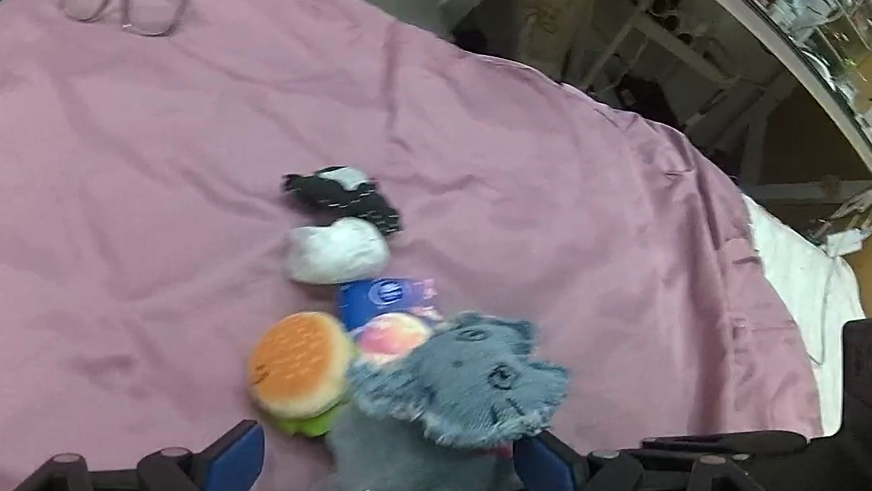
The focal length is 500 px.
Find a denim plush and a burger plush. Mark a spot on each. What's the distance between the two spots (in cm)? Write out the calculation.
Denim plush: at (462, 386), depth ≈ 14.4 cm
Burger plush: at (296, 373), depth ≈ 20.2 cm
Offset across the image ≈ 6.0 cm
Depth offset = 20.2 - 14.4 = 5.8 cm
Total distance = sqrt(offset across the image^2 + depth offset^2) = sqrt(6.0^2 + 5.8^2) = 8.3 cm
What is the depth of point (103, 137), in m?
0.25
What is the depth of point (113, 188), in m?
0.24
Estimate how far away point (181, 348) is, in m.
0.22
